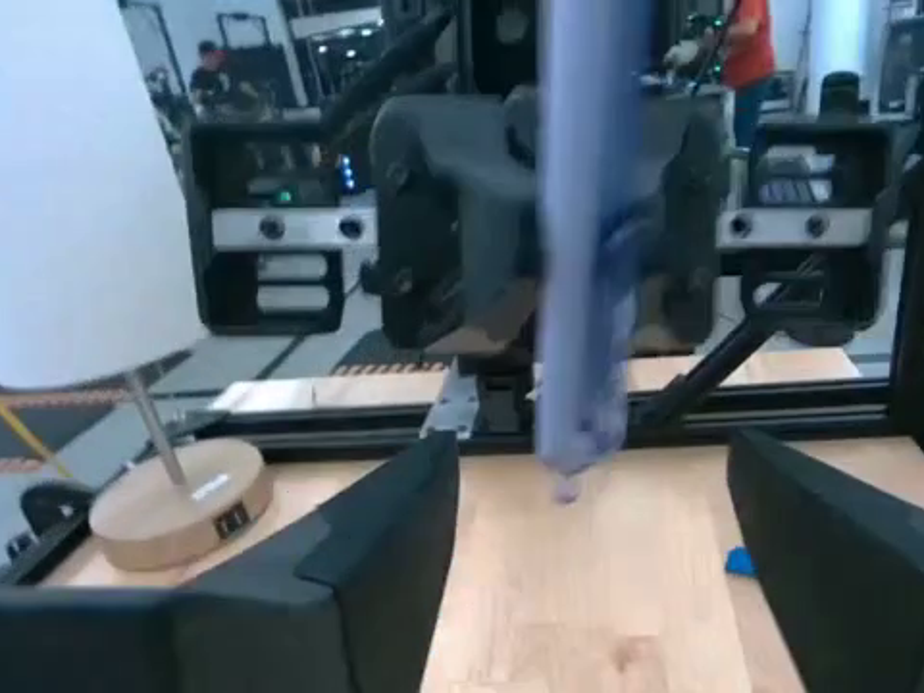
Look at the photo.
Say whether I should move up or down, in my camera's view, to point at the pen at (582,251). up
